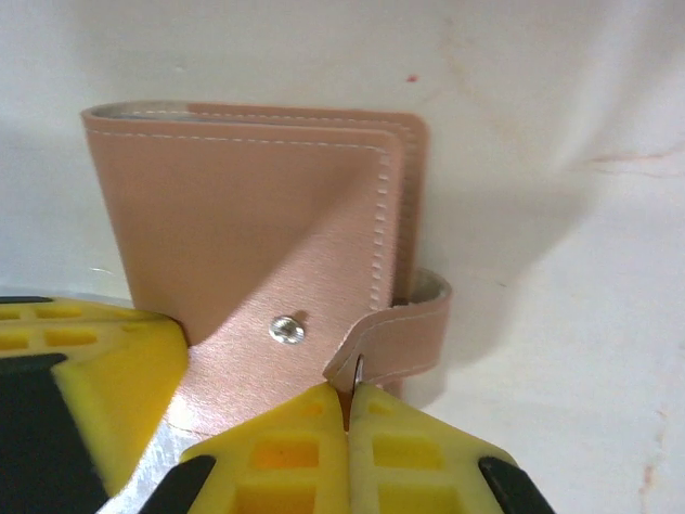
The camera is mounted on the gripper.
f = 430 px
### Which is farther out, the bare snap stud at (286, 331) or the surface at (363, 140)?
The bare snap stud at (286, 331)

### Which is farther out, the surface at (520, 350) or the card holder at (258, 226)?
The surface at (520, 350)

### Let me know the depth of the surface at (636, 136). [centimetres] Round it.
9 centimetres

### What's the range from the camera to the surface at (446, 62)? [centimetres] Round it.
9 centimetres

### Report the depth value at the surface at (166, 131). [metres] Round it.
0.09 metres

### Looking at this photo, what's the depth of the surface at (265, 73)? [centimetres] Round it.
10 centimetres

